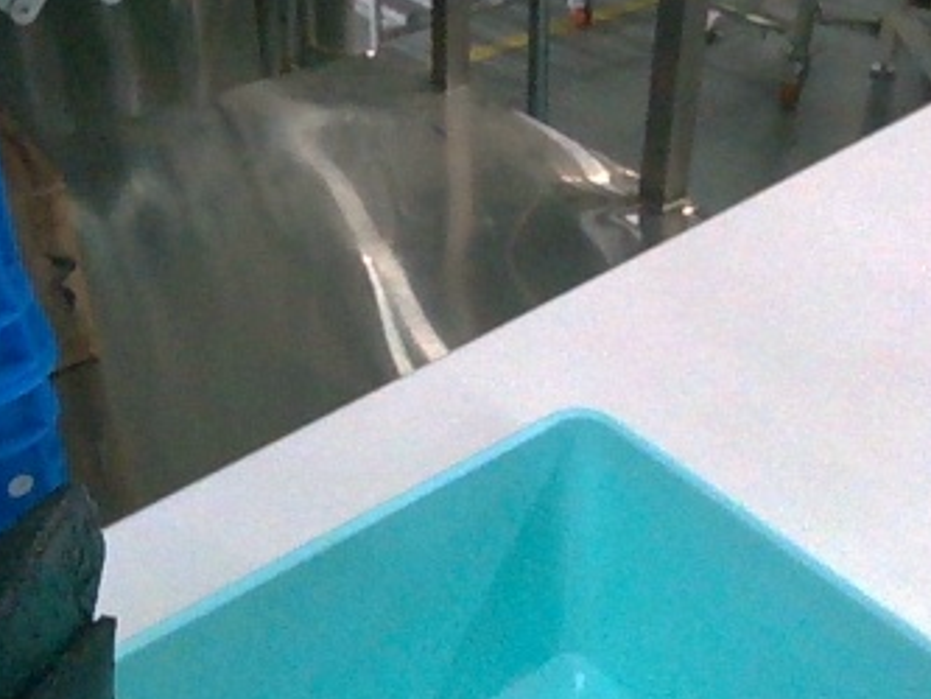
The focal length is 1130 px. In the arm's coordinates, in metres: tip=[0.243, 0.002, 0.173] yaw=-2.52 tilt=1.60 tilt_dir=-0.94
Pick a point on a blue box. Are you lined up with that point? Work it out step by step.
Blue box: at (588, 692)
Where the gripper would land if it went straight down: below the picture
Offset right in the picture ≈ 0.028 m
Offset up in the picture ≈ 0.180 m
Picture right, in the arm's axes = (cos(yaw), sin(yaw)) = (cos(-2.52), sin(-2.52)) = (-0.813, -0.582)
Picture up, in the arm's axes = (-sin(yaw), cos(yaw)) = (0.582, -0.813)
Move = offset right · picture right + offset up · picture up = 0.028 · (-0.813, -0.582) + 0.180 · (0.582, -0.813) = (0.082, -0.163) m
New position = tip + move = (0.243, 0.002) + (0.082, -0.163) = (0.325, -0.161) m
Length of the move = √(0.082² + (-0.163)²) = 0.182 m
Lined up (within 0.02 m)? 0.182 ≥ 0.02, so no
